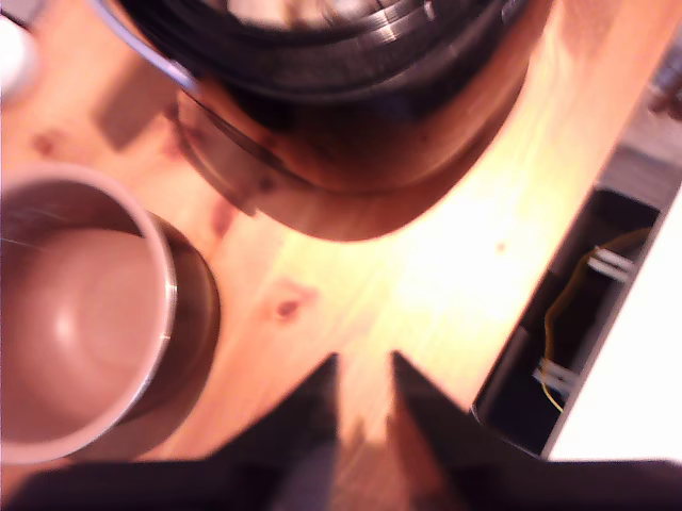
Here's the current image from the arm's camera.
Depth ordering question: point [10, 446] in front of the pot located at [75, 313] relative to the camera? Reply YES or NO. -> YES
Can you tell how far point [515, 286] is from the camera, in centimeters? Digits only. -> 34.8
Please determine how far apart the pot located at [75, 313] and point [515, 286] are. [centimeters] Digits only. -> 33.0
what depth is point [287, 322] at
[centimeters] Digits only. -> 37.0
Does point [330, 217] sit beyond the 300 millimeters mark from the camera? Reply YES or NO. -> YES
